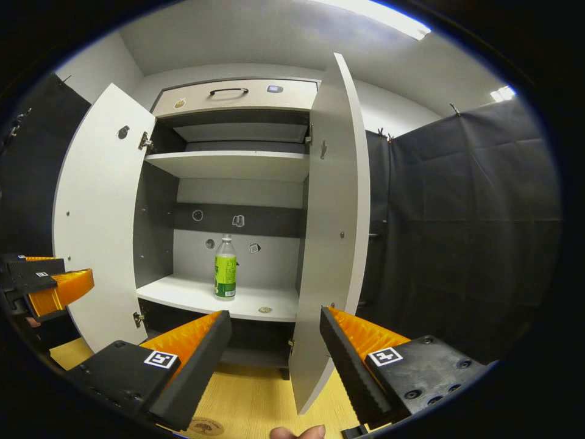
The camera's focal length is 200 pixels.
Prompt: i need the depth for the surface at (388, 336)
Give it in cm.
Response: about 8.5 cm

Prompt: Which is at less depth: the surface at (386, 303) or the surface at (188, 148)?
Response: the surface at (188, 148)

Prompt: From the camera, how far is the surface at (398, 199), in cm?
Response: about 110.0 cm

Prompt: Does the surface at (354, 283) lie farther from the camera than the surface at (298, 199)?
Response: nope

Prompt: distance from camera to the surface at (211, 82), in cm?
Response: about 43.6 cm

